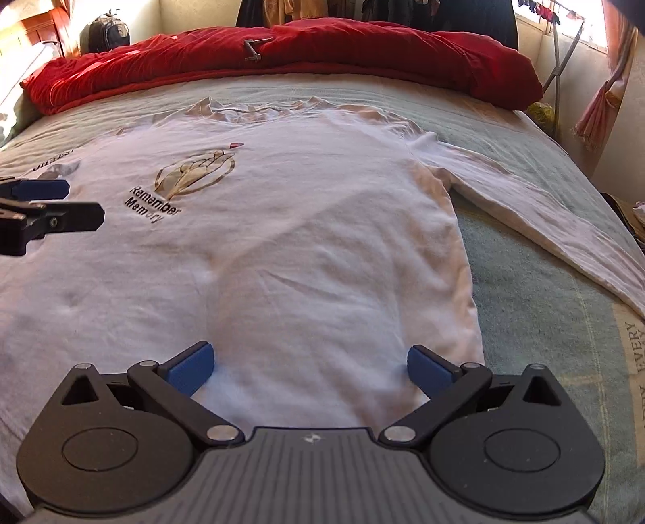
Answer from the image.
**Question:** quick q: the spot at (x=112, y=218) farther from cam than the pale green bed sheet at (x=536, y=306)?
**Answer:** yes

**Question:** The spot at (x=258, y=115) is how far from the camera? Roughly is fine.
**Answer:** The range from the camera to the spot at (x=258, y=115) is 357 millimeters.

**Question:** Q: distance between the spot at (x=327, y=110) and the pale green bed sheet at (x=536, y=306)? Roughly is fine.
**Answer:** The estimated distance from the pale green bed sheet at (x=536, y=306) to the spot at (x=327, y=110) is 352 millimeters.

